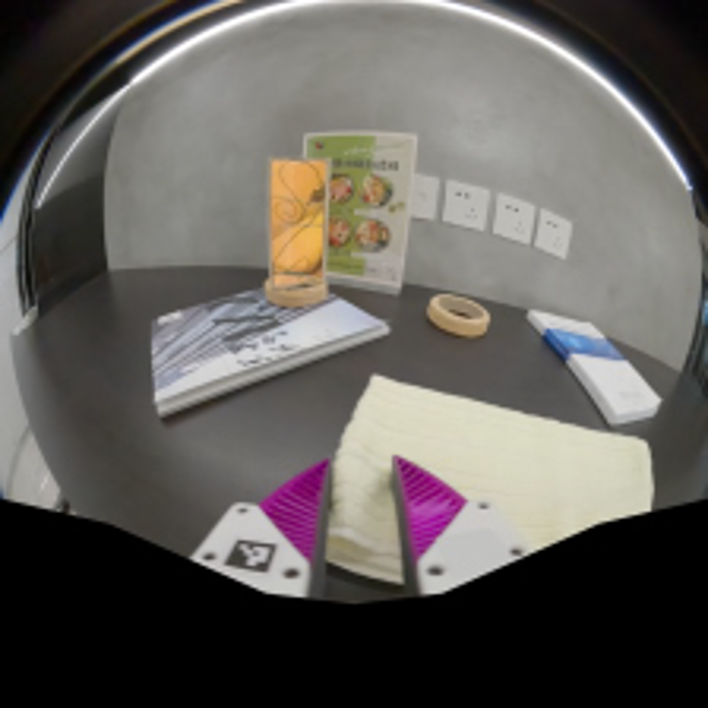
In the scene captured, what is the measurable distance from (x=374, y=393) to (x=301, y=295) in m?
0.216

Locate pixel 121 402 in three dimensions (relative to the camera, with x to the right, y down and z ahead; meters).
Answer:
(-0.262, 0.056, 0.221)

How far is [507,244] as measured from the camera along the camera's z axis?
46.7cm

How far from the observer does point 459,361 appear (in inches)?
13.34

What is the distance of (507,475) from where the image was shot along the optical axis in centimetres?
18.3

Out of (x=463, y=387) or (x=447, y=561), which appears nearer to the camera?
(x=447, y=561)

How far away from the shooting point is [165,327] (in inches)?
13.64

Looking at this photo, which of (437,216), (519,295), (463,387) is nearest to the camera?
(463,387)

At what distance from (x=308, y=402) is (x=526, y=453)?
8.32 inches

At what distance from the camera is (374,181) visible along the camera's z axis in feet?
1.379

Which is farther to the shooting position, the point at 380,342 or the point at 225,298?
the point at 225,298

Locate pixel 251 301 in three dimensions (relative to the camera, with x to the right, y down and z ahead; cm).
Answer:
(-16.9, -8.4, 42.6)

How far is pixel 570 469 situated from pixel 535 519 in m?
0.073

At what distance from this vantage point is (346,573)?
13.1cm

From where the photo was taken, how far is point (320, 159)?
0.314 metres

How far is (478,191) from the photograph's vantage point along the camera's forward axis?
1.396 feet

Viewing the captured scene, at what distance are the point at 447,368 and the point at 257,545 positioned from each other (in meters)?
0.295

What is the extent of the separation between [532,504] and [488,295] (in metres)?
0.473

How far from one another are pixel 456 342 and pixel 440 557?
34.5 cm

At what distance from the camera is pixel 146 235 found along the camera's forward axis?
61.6cm

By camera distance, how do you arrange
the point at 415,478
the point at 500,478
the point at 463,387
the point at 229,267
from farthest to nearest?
1. the point at 229,267
2. the point at 463,387
3. the point at 500,478
4. the point at 415,478

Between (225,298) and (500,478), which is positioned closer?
(500,478)

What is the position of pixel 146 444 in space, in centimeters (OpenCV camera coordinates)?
(-19.1, 8.4, 18.9)
